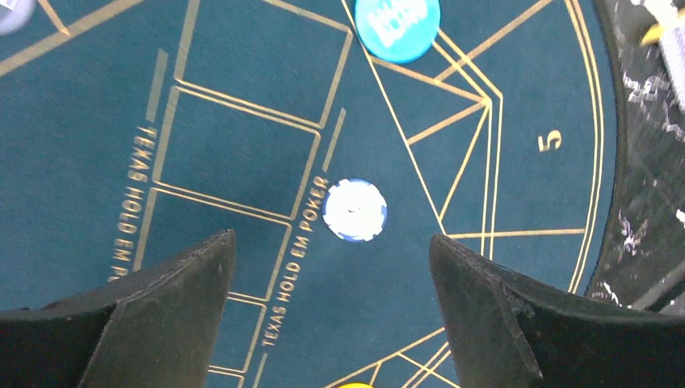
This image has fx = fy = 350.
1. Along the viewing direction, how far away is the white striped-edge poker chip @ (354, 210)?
23 cm
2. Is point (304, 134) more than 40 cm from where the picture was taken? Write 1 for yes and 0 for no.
0
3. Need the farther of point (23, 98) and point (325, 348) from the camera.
point (325, 348)
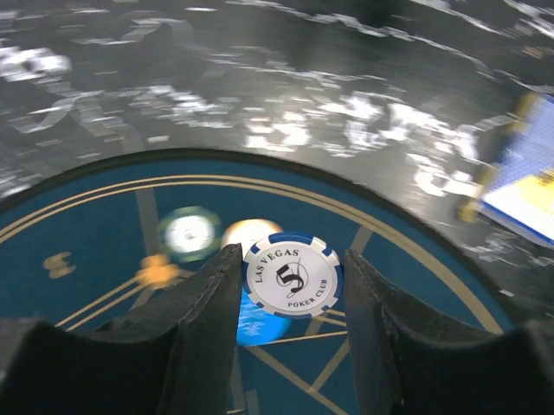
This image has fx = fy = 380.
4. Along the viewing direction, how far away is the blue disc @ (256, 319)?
27 cm
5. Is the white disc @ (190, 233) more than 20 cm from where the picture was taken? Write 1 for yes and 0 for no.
1
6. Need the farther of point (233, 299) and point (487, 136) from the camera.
point (487, 136)
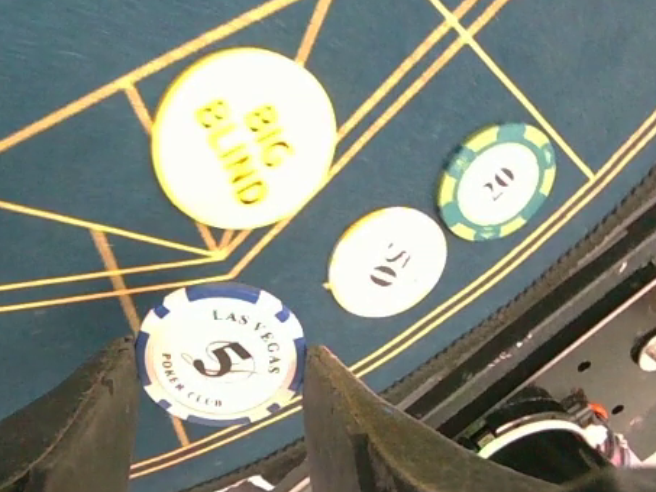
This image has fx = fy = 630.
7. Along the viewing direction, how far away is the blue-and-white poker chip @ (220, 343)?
14 cm
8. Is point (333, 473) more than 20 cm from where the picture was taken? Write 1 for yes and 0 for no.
0
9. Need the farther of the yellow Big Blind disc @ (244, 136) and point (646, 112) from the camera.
point (646, 112)
